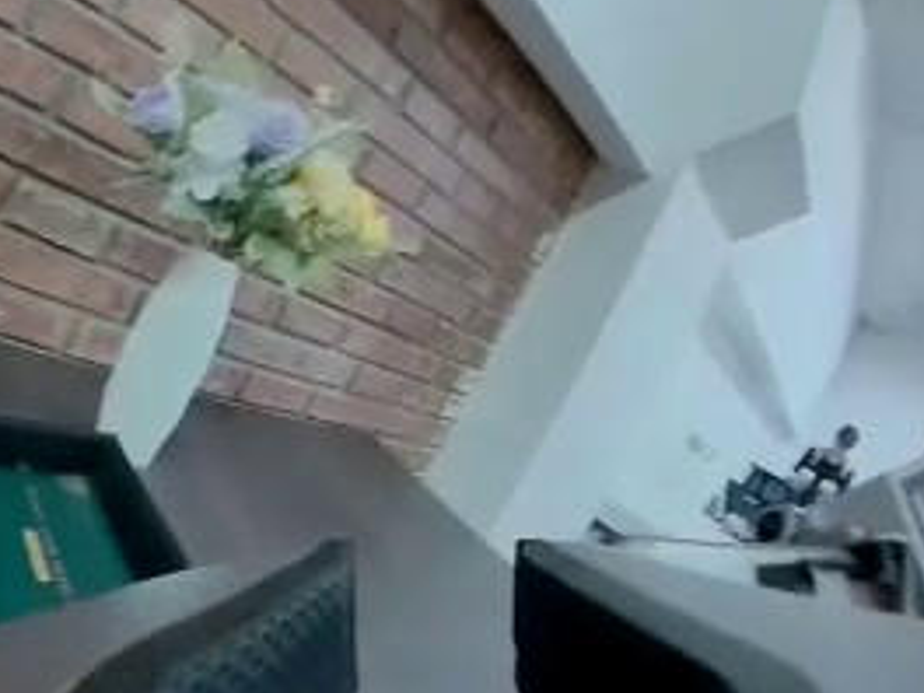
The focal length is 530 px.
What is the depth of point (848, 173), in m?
2.141
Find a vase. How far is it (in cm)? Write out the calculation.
Location: (169, 348)
Endpoints: (126, 337), (205, 375)
Apparent span = √((205 - 126)² + (375 - 337)²) = 88 px
Physical span ≈ 7.6 cm
Depth = focal length × physical span / apparent span = 530 × 7.6 / 88 = 45.8 cm
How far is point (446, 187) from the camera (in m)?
0.813
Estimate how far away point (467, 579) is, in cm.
58.2
